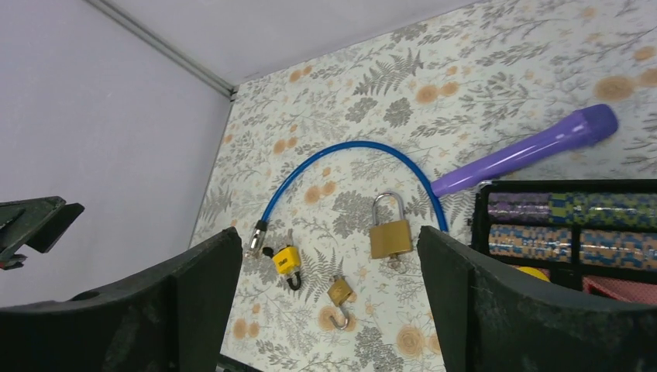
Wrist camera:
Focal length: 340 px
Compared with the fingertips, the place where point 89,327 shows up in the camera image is lower.
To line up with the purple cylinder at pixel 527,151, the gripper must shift right.
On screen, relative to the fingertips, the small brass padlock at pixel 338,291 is lower.
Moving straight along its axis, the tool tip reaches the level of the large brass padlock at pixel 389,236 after 7.9 inches.
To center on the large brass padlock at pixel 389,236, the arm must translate right.
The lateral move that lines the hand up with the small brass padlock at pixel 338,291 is 0.4 inches right.
